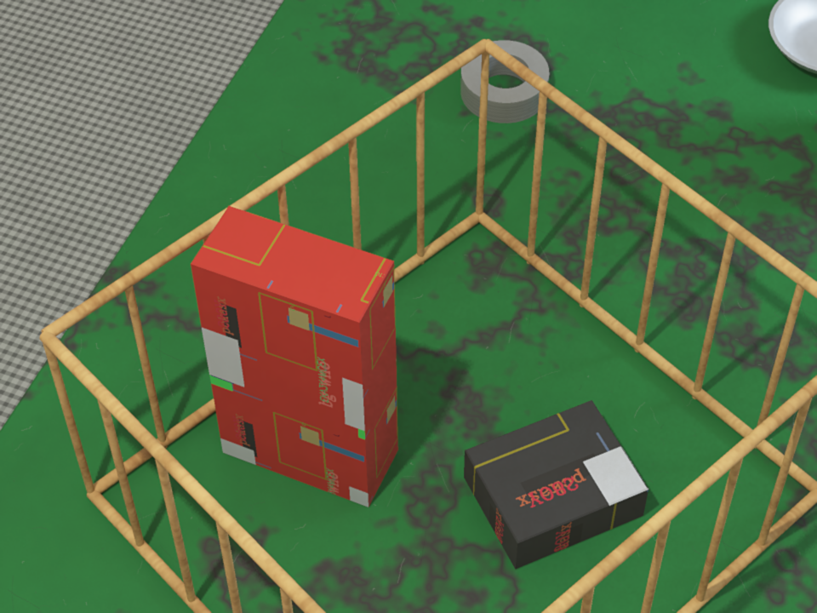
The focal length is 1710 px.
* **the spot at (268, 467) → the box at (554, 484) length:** 6.4 inches
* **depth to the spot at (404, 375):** 39.5 inches
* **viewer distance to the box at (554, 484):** 36.4 inches
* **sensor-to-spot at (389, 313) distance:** 33.8 inches
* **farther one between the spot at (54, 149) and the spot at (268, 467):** The spot at (54, 149)
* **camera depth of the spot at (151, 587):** 36.3 inches
